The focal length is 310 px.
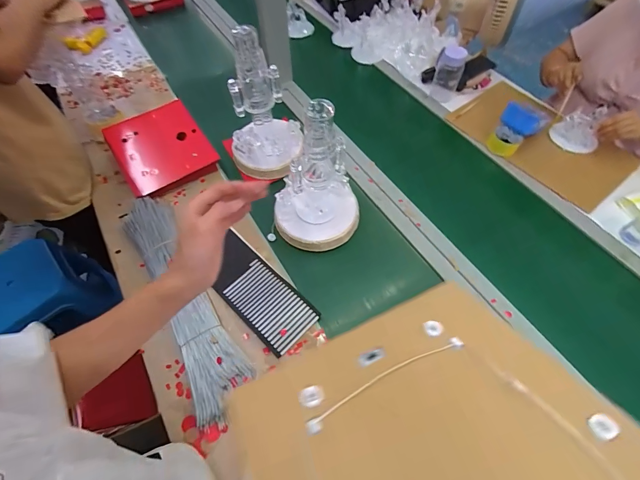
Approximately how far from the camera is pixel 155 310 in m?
0.33

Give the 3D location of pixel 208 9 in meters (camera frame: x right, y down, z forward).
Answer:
(-0.526, -1.085, 1.483)

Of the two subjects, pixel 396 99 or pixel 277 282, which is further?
pixel 396 99

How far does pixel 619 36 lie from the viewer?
3.186ft

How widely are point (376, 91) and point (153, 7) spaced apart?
1.09 meters

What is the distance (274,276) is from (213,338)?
186 millimetres

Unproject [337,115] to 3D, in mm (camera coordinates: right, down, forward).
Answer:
(74, -520, 1321)

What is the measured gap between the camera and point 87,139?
942 millimetres

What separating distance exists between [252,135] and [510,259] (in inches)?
33.41

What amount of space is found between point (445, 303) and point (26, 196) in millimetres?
940

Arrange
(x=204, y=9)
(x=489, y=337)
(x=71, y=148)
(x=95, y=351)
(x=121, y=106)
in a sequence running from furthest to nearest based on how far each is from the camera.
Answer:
1. (x=204, y=9)
2. (x=121, y=106)
3. (x=71, y=148)
4. (x=95, y=351)
5. (x=489, y=337)

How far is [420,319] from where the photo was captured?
0.26m

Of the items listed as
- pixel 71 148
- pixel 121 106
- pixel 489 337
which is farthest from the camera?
pixel 121 106

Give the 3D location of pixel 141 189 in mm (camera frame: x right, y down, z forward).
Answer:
(-486, -137, 857)

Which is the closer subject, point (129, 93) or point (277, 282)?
point (277, 282)

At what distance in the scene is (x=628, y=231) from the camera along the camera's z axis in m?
0.78

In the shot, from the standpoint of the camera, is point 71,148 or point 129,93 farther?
point 129,93

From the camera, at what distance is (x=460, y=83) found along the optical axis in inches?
40.32

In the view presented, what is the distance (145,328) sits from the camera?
0.34 meters

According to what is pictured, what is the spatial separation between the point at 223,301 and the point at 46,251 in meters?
0.92

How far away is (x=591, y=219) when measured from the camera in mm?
794

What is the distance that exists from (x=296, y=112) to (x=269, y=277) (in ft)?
2.42

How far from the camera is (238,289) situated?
0.71 meters
